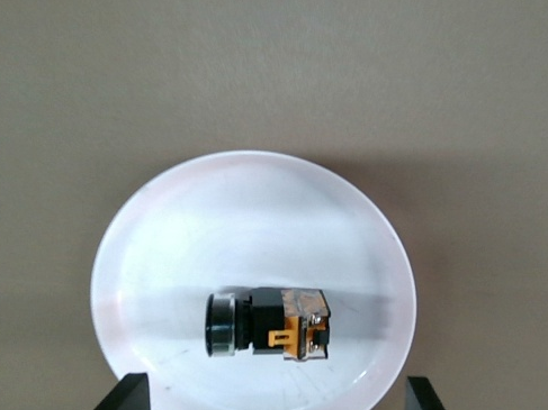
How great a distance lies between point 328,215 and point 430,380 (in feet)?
0.418

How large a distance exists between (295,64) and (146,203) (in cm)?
11.1

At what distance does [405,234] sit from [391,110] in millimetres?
71

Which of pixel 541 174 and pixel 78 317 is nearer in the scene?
pixel 541 174

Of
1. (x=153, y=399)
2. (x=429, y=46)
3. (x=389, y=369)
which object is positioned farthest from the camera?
(x=153, y=399)

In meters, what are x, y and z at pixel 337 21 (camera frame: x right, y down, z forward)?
(0.033, -0.096, 0.231)

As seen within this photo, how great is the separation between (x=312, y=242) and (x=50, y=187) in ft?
0.513

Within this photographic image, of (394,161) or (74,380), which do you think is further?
(74,380)

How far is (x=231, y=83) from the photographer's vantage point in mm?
243

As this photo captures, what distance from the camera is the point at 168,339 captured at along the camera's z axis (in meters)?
0.274

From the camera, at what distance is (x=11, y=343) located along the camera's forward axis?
28.8 cm

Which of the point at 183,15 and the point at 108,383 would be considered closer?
the point at 183,15

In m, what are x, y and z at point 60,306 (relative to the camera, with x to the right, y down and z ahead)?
(-0.133, 0.064, 0.280)

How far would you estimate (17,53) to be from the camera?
0.251 meters

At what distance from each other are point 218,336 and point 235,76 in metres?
0.140

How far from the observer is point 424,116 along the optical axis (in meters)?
0.235

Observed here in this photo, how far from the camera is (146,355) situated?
274mm

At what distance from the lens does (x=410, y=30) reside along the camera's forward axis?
227 mm

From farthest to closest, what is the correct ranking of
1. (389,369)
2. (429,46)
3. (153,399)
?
1. (153,399)
2. (389,369)
3. (429,46)

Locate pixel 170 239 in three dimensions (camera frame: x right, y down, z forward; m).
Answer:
(-0.060, 0.021, 0.262)

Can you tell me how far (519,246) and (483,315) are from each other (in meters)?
0.047

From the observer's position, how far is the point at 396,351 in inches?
9.69

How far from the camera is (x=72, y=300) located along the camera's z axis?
0.278 m
